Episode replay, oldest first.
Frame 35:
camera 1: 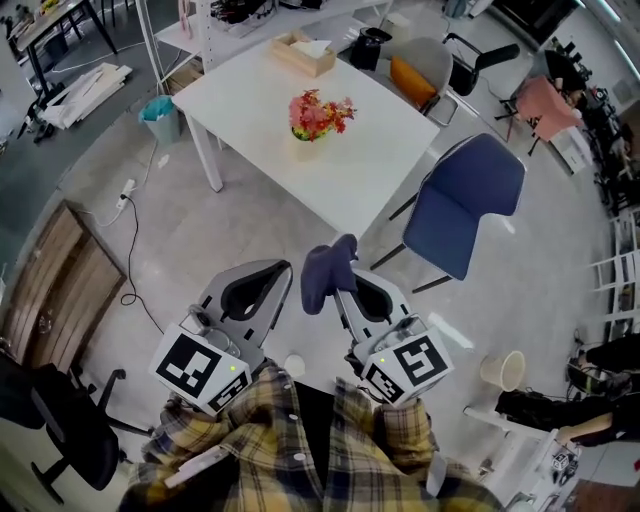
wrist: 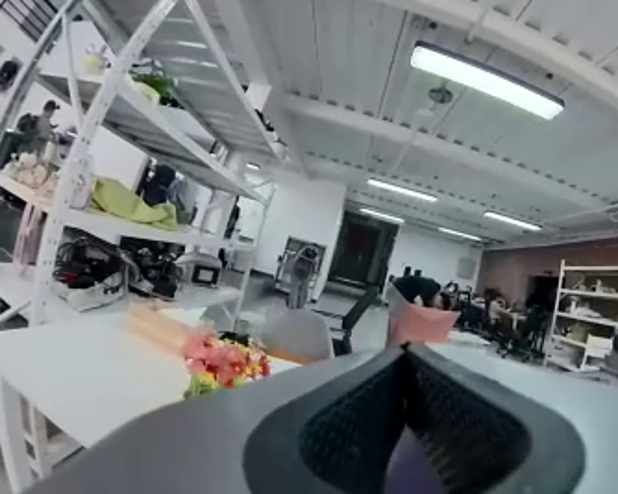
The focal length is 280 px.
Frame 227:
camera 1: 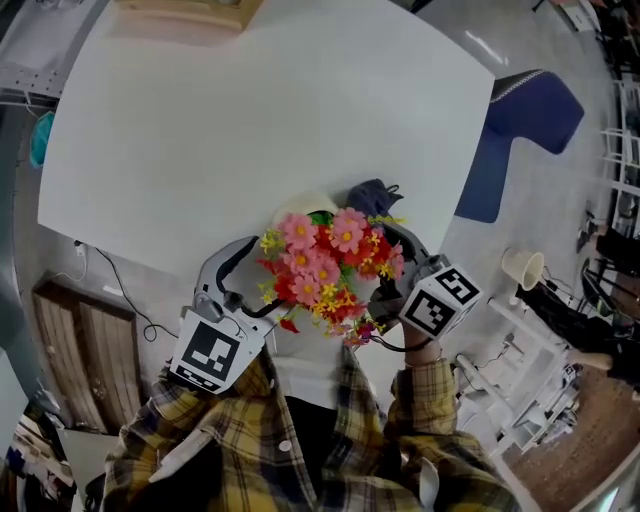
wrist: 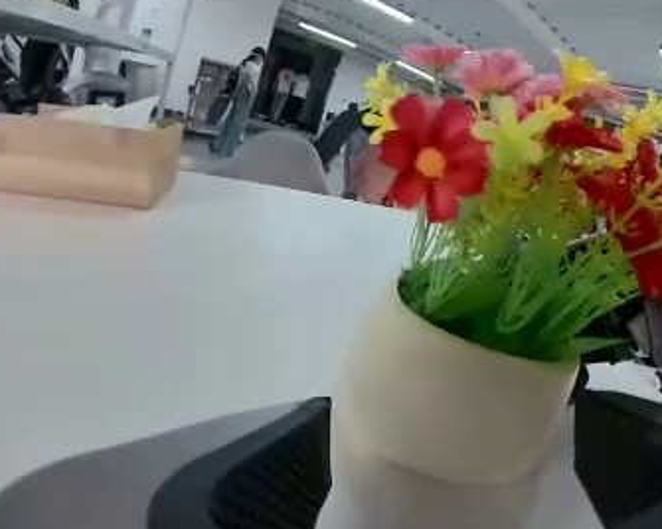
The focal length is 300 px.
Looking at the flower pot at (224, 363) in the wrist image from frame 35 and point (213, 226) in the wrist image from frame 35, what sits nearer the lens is the flower pot at (224, 363) in the wrist image from frame 35.
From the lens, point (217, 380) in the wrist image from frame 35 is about 44cm away.
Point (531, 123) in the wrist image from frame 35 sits 202cm from the camera.
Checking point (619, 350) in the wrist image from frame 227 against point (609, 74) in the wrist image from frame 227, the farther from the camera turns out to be point (609, 74) in the wrist image from frame 227.
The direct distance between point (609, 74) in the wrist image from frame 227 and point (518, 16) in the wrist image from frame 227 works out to 163cm.
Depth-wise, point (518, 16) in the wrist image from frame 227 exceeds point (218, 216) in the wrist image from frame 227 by 184cm.
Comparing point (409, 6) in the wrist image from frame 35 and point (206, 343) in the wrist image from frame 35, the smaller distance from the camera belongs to point (206, 343) in the wrist image from frame 35.
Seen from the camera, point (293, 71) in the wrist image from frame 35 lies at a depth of 286cm.
